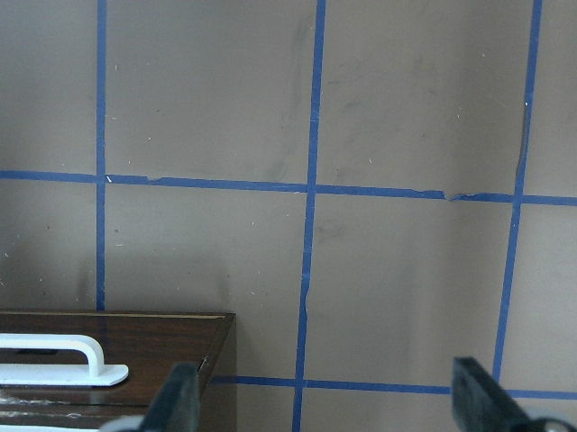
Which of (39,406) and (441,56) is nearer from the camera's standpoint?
(39,406)

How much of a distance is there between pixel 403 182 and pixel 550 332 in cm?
25.8

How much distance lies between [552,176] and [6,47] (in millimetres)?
642

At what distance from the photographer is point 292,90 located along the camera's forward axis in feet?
1.556

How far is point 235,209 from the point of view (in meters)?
0.492

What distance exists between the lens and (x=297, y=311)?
50.6 cm

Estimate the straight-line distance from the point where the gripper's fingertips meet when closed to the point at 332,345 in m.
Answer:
0.365

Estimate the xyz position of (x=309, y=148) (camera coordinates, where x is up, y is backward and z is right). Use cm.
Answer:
(8.0, -48.2, 2.3)

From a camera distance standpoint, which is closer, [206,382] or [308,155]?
[206,382]

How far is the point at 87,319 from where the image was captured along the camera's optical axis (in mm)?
485

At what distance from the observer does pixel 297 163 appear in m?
0.484

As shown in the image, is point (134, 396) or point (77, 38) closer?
point (134, 396)

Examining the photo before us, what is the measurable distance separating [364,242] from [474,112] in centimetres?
19.3

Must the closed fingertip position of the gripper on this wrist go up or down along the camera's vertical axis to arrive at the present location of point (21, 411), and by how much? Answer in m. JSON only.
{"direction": "down", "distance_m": 0.096}

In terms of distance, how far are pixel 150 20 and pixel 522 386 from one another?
61.8 cm

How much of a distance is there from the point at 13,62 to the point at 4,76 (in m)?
0.020

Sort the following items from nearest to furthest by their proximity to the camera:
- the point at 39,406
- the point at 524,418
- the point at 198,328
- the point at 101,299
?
the point at 524,418, the point at 39,406, the point at 198,328, the point at 101,299

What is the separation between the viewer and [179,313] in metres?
0.504

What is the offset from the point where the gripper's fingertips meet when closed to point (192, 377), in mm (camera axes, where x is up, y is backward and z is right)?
(5, 23, -44)

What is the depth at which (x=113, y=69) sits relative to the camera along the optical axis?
1.557 ft

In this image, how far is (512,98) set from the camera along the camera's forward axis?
0.472 meters

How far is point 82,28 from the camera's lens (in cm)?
46.9

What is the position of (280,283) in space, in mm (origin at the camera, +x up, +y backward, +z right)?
(-79, -502, -11)

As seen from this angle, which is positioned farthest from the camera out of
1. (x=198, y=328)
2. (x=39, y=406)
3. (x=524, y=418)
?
(x=198, y=328)

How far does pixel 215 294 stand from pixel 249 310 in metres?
0.045

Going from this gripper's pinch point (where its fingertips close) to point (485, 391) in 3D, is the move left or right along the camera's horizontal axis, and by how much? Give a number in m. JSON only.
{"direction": "right", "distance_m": 0.044}

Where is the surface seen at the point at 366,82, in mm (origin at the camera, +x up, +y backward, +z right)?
(153, -472, 87)
